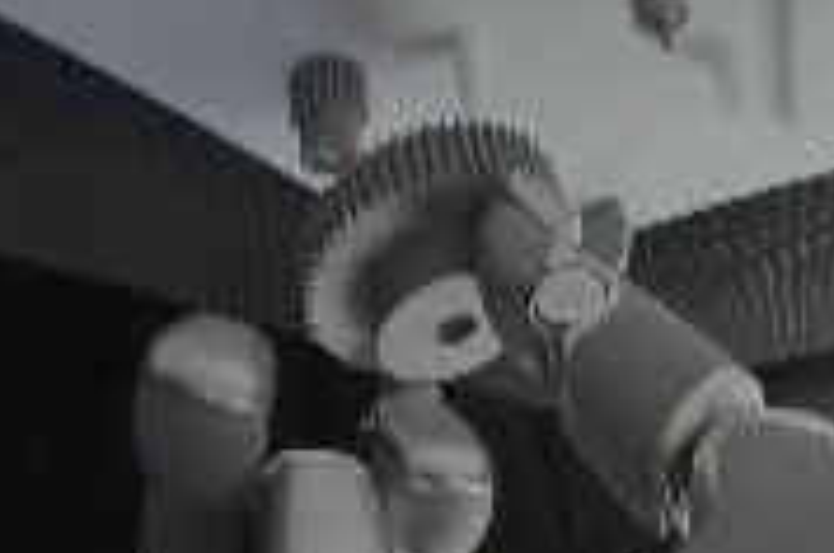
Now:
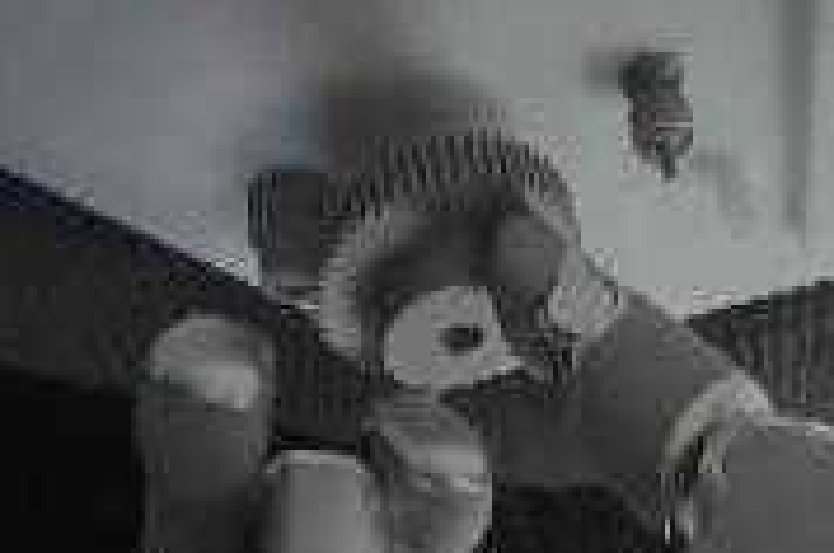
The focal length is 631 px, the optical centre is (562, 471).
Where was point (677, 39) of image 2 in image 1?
out of view
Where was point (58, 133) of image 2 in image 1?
[117, 22]
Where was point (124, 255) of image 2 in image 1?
[164, 148]
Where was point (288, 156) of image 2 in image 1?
[323, 42]
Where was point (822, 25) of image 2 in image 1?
out of view
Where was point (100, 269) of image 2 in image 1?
[141, 164]
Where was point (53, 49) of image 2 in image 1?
out of view
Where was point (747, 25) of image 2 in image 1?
out of view
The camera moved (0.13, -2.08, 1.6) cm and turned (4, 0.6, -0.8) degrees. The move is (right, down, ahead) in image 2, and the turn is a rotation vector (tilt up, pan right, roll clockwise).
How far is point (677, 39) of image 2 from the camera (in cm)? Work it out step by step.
In image 1: out of view, so can't triangulate
Depth by eye ≈ 11.6 cm
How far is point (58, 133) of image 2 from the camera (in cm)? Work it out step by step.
In image 1: (117, 22)
Lens distortion: too large to triangulate
Depth by eye ≈ 9.9 cm
